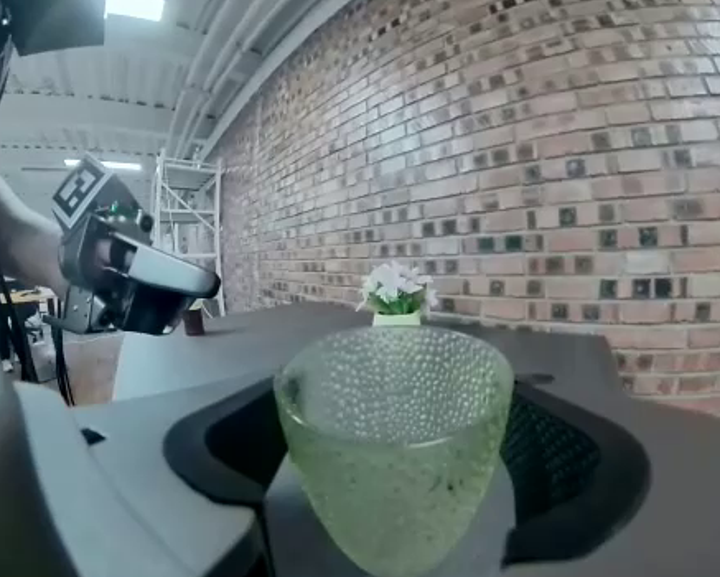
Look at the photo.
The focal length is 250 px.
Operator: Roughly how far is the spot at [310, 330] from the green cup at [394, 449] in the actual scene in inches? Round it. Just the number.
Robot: 29
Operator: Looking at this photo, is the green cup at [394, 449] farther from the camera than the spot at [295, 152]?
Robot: no
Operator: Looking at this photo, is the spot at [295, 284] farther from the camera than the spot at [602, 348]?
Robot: yes
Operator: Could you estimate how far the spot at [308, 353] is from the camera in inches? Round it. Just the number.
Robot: 4
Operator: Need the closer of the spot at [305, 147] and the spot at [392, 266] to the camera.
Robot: spot at [392, 266]
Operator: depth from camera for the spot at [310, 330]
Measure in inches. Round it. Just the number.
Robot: 31
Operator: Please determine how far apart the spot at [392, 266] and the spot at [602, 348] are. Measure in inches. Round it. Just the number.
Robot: 20
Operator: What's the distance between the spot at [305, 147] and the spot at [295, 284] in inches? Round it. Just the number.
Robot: 29
